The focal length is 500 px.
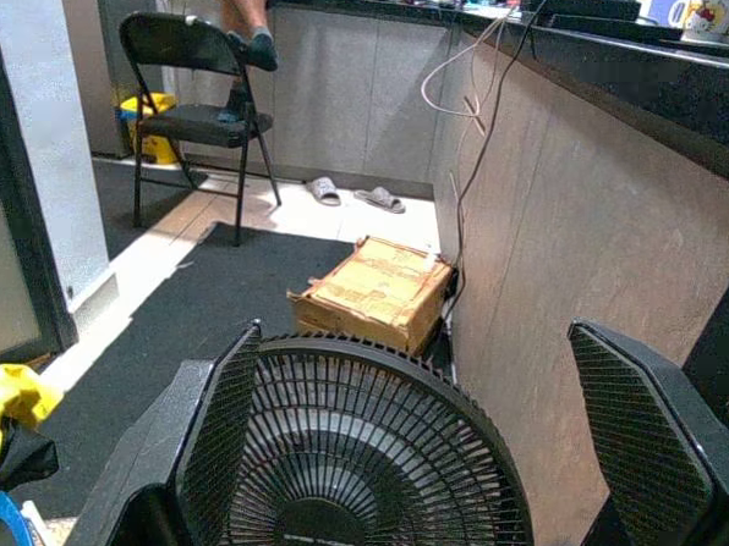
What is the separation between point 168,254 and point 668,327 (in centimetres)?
155.9

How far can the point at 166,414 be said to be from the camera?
0.077 meters

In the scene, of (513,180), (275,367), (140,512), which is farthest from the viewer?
(513,180)

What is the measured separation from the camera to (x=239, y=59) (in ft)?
4.938

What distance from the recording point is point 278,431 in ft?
1.311

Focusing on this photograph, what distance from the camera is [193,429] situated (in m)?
0.075

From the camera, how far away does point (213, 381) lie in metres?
0.083

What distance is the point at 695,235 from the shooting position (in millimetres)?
352

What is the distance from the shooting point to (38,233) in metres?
1.068

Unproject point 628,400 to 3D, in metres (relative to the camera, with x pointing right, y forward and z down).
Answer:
(0.047, 0.088, 0.023)

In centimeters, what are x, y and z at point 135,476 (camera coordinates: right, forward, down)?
(-3.1, 6.7, 2.8)

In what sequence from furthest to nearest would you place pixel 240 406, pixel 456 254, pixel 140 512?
pixel 456 254
pixel 240 406
pixel 140 512

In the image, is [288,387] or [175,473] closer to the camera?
[175,473]

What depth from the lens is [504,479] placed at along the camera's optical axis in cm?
37.0

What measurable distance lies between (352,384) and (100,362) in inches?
40.78

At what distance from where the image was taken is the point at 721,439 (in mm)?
72

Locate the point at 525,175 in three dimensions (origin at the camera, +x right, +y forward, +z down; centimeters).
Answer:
(26.4, 80.9, -16.0)

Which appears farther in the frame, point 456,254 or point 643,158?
point 456,254

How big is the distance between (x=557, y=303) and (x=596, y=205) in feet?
0.443

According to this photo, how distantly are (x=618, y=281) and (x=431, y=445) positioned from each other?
0.775 ft

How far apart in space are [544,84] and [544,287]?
0.334 meters

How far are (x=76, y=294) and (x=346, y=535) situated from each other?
1.090 m

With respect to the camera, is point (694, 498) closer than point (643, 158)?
Yes
